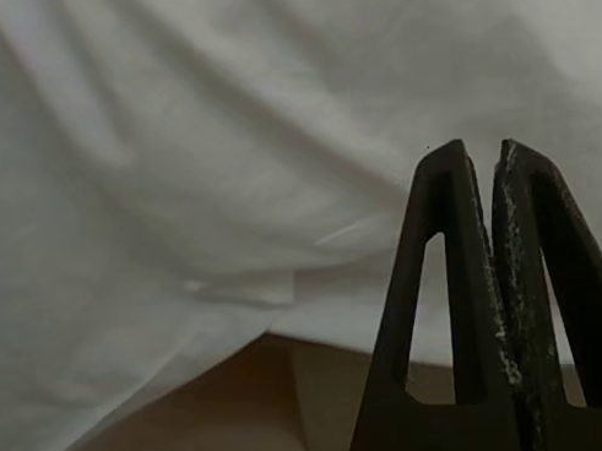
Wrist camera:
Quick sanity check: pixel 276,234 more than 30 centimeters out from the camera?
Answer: Yes
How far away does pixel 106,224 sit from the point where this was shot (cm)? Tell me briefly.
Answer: Approximately 45.0 centimeters.
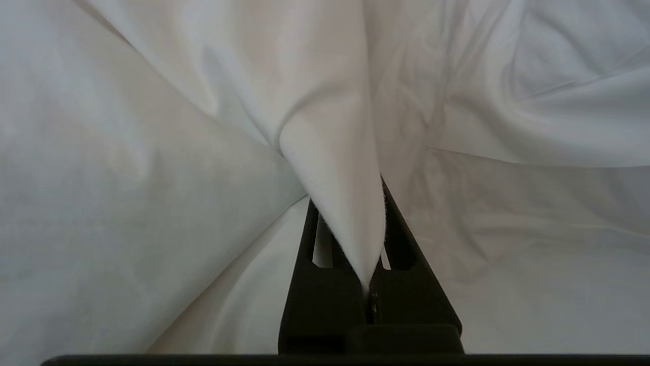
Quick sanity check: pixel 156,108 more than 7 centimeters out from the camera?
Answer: Yes
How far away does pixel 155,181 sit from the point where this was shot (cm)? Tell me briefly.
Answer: Approximately 16.0 centimeters.
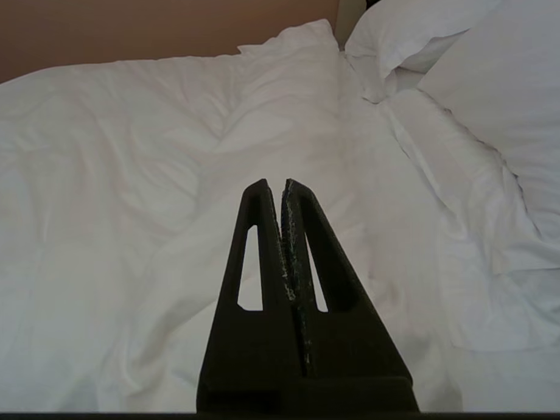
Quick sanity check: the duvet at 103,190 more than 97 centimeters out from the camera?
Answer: No
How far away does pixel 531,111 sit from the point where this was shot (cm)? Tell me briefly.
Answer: Approximately 60.5 centimeters.
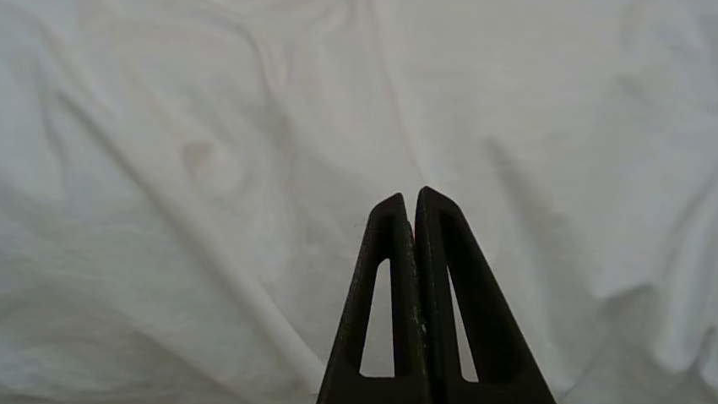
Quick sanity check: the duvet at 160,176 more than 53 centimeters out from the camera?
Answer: No
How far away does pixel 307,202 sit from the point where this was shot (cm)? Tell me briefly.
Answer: Approximately 30.1 centimeters.
